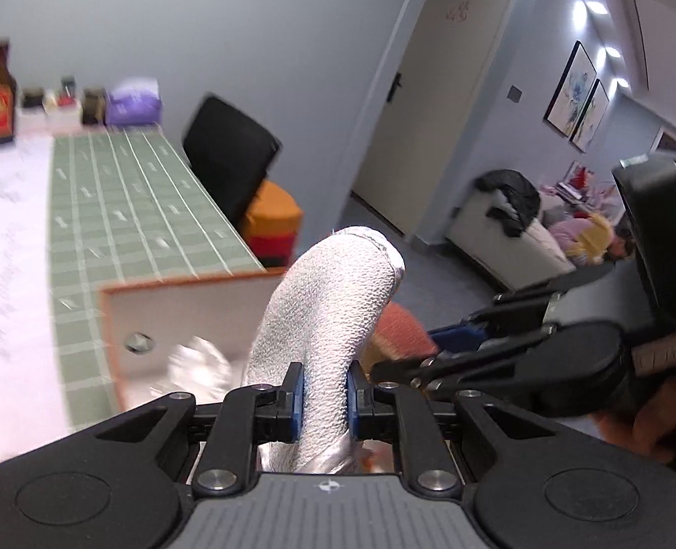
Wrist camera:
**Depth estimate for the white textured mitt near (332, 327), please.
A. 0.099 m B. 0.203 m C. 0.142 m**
C

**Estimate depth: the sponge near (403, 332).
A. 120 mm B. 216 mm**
B

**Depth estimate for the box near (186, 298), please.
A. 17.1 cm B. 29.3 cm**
B

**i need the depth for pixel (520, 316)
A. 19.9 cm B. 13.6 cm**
A

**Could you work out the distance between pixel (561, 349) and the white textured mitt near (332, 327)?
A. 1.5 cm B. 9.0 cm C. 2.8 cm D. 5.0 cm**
B

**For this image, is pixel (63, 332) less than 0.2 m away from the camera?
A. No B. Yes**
A

